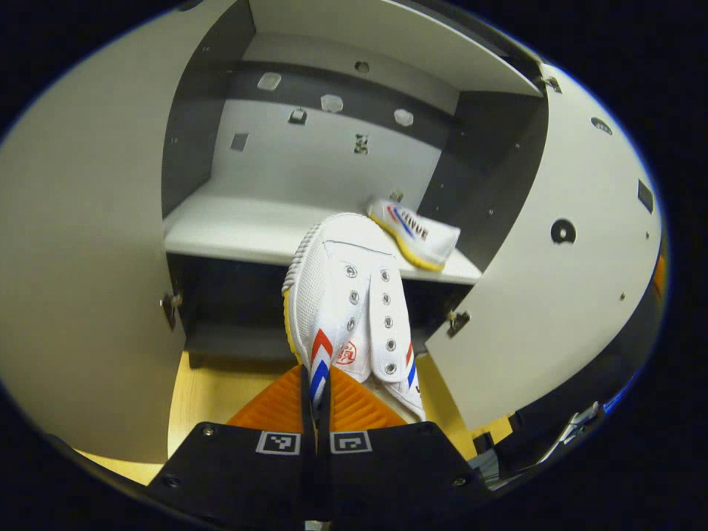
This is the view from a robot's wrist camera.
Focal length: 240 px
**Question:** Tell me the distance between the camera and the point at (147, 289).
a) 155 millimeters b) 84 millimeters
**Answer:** a

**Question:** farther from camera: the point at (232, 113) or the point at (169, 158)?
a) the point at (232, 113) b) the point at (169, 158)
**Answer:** a

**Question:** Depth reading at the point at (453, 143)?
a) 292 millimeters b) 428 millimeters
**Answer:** b

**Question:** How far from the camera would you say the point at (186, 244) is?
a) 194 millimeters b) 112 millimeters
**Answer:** a

